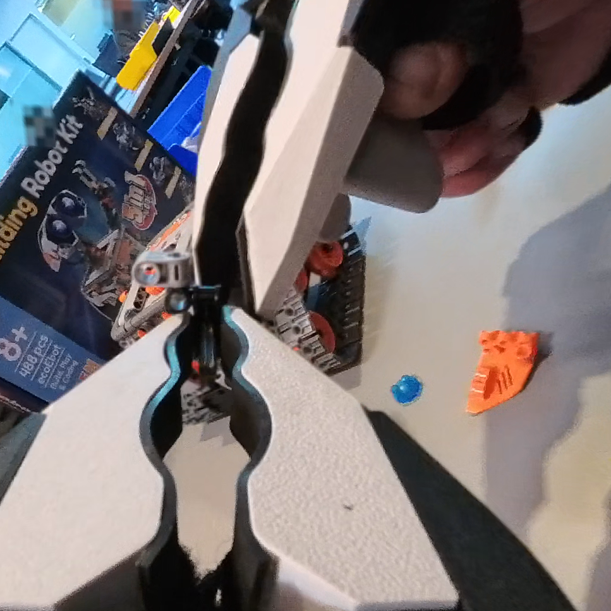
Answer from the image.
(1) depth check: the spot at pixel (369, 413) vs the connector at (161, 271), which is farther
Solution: The connector at (161, 271), I'd say.
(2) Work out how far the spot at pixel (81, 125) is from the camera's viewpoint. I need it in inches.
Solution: Approximately 19.2 inches.
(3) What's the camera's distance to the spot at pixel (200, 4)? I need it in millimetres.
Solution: I'd say 2941 millimetres.
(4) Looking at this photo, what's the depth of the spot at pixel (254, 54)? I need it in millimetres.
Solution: Depth: 173 millimetres.
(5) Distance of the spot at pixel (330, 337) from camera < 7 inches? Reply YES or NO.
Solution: NO
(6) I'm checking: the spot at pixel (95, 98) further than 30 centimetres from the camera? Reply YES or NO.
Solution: YES
